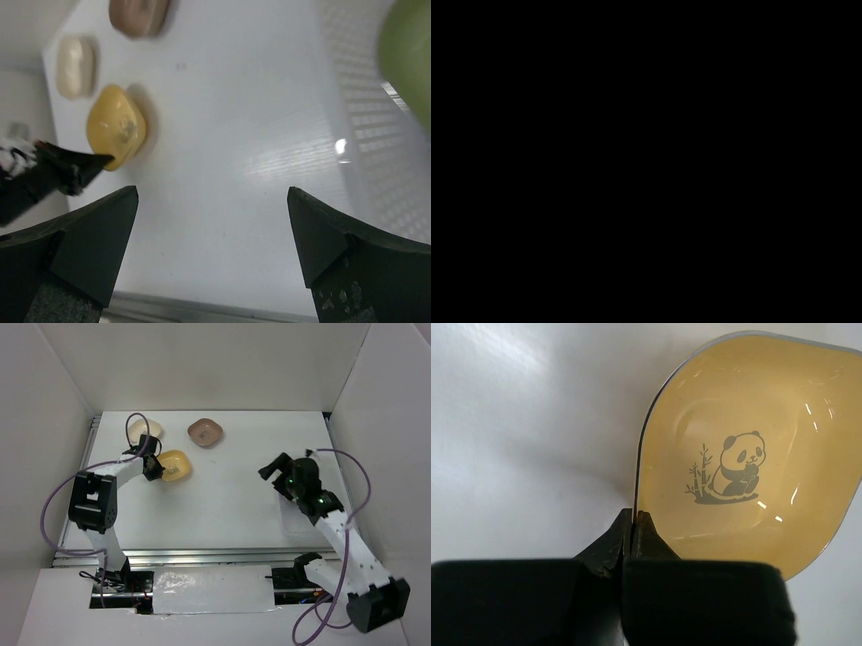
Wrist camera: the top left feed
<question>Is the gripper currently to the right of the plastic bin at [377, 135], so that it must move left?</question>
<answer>No.</answer>
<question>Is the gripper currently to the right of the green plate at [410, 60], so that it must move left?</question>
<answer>No.</answer>
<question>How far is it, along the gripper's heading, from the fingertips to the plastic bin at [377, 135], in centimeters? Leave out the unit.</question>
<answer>10.6</answer>
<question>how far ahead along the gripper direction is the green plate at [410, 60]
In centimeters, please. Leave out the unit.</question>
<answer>11.8</answer>
